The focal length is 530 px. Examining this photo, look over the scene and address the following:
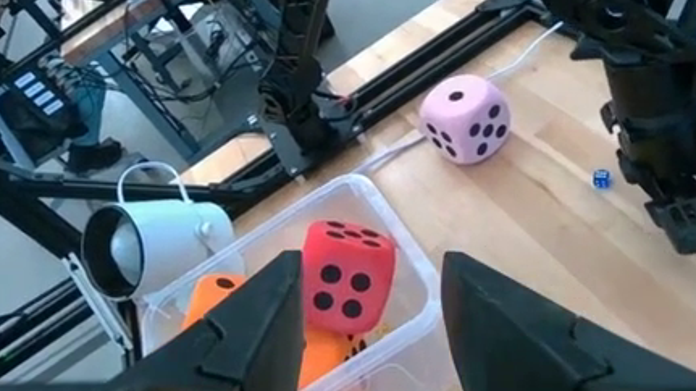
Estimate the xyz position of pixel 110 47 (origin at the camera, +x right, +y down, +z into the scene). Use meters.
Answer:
(-0.813, -0.506, 1.761)

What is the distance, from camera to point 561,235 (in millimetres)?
543

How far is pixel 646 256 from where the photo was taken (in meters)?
0.492

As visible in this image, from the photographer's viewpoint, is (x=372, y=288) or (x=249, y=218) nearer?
(x=372, y=288)

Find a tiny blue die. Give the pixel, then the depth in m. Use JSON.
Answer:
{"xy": [598, 180], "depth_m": 0.561}

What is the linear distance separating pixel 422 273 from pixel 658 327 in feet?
0.714

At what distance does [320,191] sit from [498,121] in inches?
9.65

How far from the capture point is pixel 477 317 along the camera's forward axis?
89mm

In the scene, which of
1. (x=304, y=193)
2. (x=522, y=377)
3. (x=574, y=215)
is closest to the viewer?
(x=522, y=377)

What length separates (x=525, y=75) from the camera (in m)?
0.716

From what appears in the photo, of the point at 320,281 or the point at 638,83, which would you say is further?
the point at 320,281

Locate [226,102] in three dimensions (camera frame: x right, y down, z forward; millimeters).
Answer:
(-574, -440, 2467)

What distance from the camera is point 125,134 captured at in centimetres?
271.7

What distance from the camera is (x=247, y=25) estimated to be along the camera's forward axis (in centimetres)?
247.2

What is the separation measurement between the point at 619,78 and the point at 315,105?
0.434 meters

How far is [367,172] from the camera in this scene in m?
0.723

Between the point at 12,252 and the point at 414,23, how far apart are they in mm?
2557

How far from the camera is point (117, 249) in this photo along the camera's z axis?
1.896 ft
